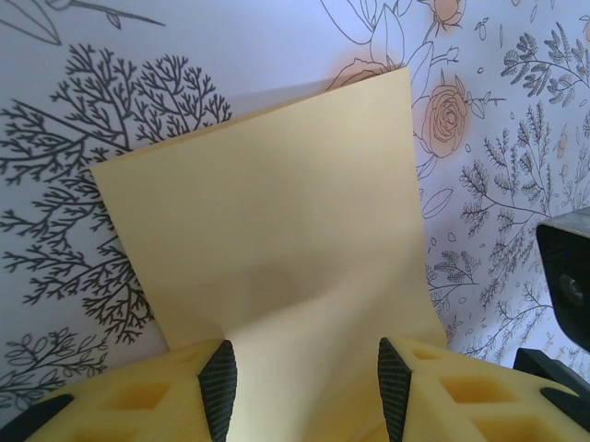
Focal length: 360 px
[request] I'd like the distance from the camera to the spot at pixel (x=299, y=33).
Options: 4.7cm | 8.8cm
[reply] 8.8cm
[request] What depth would a depth sensor at the camera report for the spot at pixel (x=318, y=427)?
Options: 4.1cm | 8.5cm | 5.9cm | 12.2cm
[reply] 12.2cm
[request] Determine whether the spot at pixel (x=555, y=107) is located at a distance greater than 8cm from the camera.
Options: No | Yes
[reply] Yes
